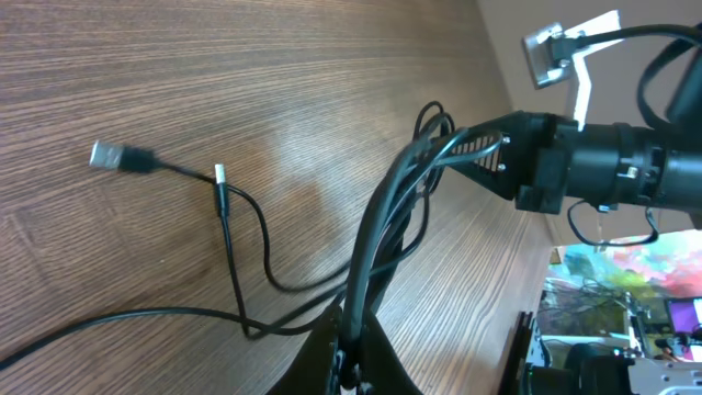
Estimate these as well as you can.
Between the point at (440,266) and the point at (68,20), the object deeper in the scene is the point at (440,266).
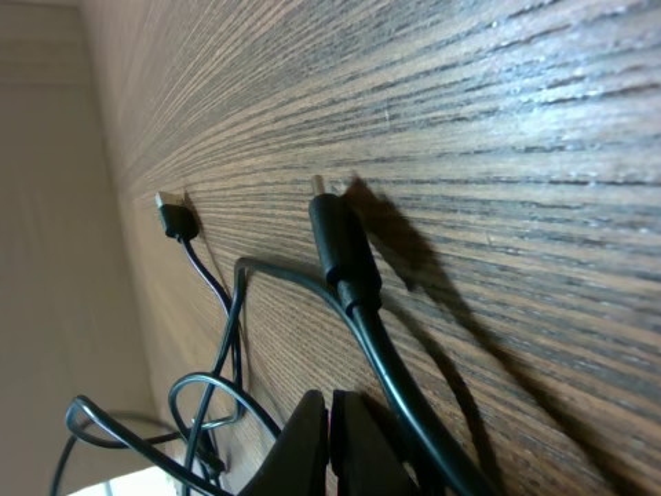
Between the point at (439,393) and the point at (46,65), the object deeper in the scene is the point at (46,65).
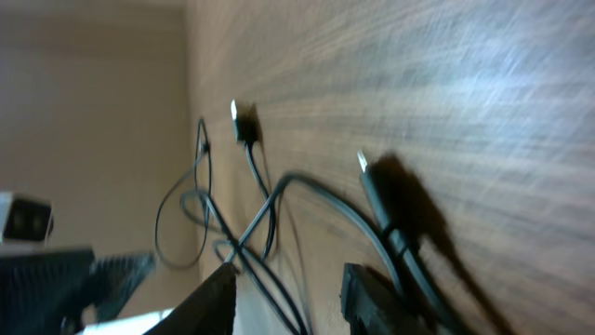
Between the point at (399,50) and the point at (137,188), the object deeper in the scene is the point at (137,188).
